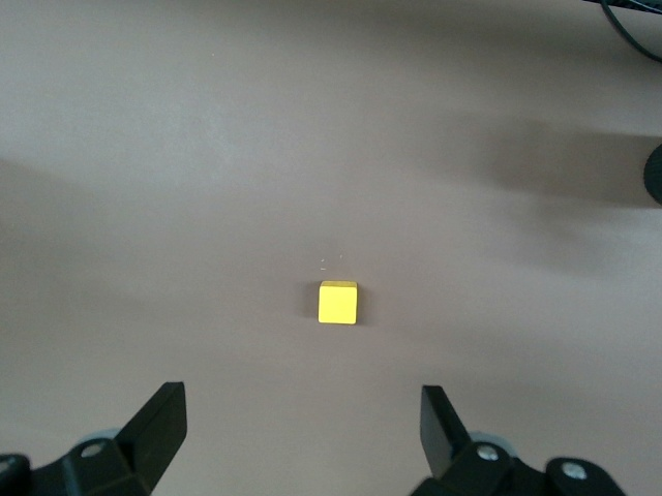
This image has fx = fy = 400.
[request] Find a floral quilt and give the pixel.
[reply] can't see any floral quilt
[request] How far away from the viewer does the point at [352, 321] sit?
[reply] 53 centimetres
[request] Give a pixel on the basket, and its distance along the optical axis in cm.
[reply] can't see any basket
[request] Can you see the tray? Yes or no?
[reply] no
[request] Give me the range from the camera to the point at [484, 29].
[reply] 53 centimetres
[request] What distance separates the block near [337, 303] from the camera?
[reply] 53 centimetres
